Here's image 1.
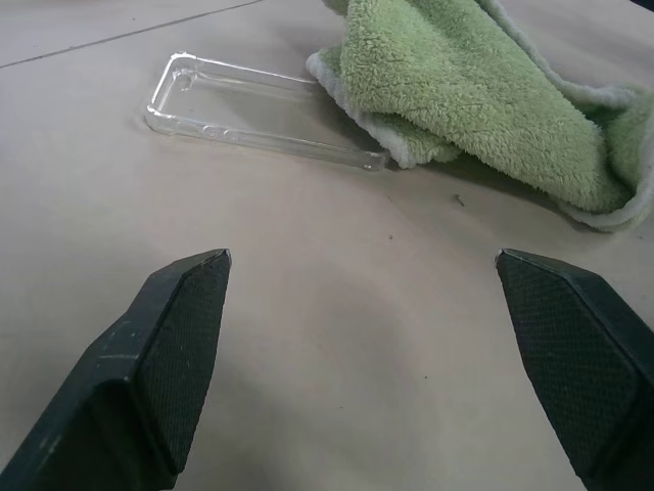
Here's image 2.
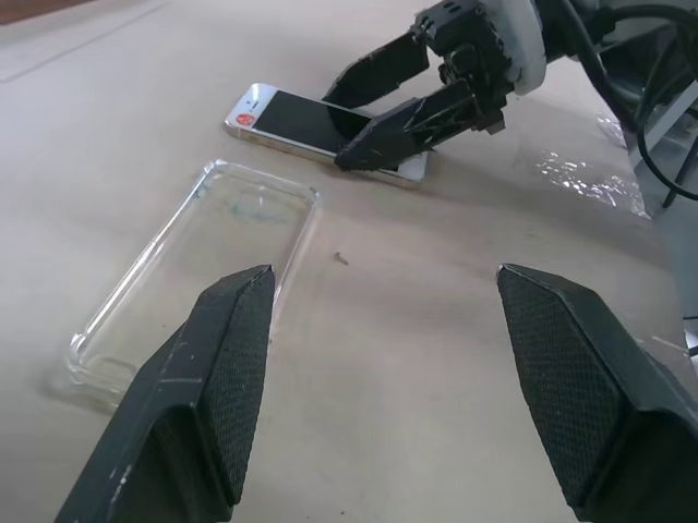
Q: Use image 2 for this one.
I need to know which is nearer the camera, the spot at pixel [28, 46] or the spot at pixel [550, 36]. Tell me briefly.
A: The spot at pixel [550, 36] is closest.
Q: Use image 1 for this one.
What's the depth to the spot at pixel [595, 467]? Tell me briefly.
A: Roughly 6.5 cm from the viewpoint.
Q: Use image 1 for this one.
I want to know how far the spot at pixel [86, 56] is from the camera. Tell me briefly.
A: Close to 19.7 cm.
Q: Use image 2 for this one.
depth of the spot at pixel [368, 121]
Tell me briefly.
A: Approximately 26.3 cm.
